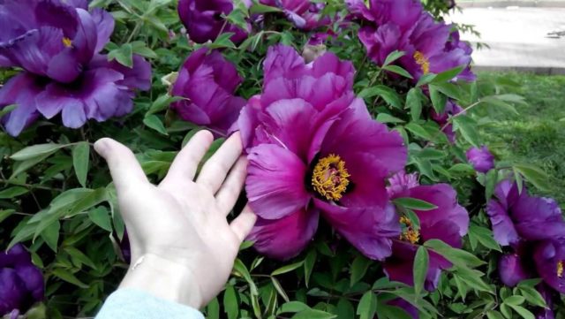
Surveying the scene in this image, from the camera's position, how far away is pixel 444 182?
3.27 ft

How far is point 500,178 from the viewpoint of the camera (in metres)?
1.03

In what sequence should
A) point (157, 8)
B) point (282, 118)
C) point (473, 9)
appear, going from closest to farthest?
point (282, 118) < point (157, 8) < point (473, 9)

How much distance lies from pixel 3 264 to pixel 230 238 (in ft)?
1.08

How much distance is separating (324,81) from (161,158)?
0.25m

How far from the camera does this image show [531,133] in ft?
10.9

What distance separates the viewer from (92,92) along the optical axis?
81 centimetres

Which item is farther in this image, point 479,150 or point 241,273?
point 479,150

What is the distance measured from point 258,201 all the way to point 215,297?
0.48ft

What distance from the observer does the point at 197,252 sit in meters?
0.76

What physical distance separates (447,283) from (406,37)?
40cm

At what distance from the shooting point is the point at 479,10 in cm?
898

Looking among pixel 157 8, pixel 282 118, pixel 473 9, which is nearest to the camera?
pixel 282 118

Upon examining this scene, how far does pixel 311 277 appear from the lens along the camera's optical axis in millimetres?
857

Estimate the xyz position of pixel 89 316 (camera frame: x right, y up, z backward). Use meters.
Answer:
(-0.27, -0.22, -0.83)

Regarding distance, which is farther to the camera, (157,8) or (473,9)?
(473,9)

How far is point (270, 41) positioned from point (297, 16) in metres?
0.09

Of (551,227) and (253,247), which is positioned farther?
(551,227)

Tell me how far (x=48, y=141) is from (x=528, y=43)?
20.5ft

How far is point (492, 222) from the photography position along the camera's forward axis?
1.02m

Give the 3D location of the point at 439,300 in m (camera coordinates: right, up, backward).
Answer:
(0.26, -0.23, -0.98)

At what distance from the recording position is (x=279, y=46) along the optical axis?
0.84 m

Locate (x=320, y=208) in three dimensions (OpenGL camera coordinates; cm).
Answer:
(5, -6, -76)
